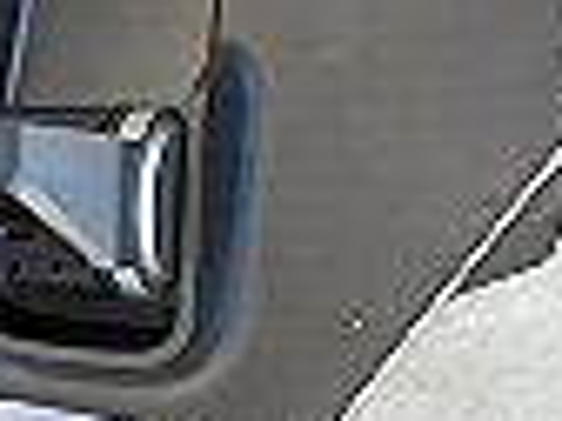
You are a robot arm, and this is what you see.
The distance between the lens and the surface at column 210, row 50 is 44.5 cm.
The estimated depth of the surface at column 311, row 263 from the camera is 38.9 cm.
Taking the surface at column 291, row 370 as the reference, the surface at column 183, row 96 is farther away by 7.1 cm.
Looking through the camera, the surface at column 157, row 377 is about 40.1 cm away.
In camera coordinates, the surface at column 511, row 150 has a depth of 38.3 cm.
The distance between the lens and the surface at column 351, row 83 is 40.3 cm.
The 3D distance between the surface at column 311, row 263 and the surface at column 210, row 50 comes to 17.6 cm.
